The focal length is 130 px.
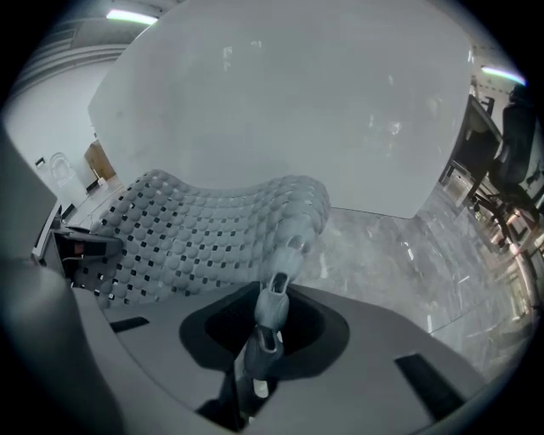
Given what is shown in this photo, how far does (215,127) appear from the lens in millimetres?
240

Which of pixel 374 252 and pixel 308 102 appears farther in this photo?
pixel 374 252

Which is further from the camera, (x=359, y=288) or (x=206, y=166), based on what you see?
(x=206, y=166)

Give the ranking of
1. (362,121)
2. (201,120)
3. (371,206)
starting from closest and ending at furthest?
(362,121) → (201,120) → (371,206)

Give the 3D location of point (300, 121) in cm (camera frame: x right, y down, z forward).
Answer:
(5.7, -18.7, 20.7)

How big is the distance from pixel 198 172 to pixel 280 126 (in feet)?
0.835

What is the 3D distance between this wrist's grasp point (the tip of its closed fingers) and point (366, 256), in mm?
254

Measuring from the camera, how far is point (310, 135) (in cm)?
22.2

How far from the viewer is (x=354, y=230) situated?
0.899 feet

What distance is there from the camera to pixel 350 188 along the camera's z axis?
275 millimetres

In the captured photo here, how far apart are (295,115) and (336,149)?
0.347 ft

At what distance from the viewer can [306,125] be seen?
0.691 feet

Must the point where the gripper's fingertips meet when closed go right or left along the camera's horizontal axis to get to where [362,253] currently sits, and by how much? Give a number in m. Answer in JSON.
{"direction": "right", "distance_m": 0.207}

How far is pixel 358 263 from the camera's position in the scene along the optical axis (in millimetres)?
227

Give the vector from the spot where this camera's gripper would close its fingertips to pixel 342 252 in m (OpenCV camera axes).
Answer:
(0.155, 0.017, 0.136)

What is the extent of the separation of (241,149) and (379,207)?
384 millimetres

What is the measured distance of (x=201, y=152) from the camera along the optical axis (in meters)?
0.285

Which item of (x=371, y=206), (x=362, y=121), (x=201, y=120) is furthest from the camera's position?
(x=371, y=206)

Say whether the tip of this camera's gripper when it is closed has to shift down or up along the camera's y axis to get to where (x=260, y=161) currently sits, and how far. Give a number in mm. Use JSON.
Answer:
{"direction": "up", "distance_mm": 186}

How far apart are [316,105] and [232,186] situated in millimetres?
273

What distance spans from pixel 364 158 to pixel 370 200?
0.385ft

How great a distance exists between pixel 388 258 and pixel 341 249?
0.126 m

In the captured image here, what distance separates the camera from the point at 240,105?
20.3cm

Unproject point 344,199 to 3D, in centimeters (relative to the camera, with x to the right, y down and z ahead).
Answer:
(18.7, -5.0, 29.7)

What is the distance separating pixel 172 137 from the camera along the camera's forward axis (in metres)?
0.261

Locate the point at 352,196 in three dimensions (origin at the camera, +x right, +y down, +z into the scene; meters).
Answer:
(0.205, -0.056, 0.288)

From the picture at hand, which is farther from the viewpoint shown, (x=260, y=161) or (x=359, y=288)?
(x=260, y=161)
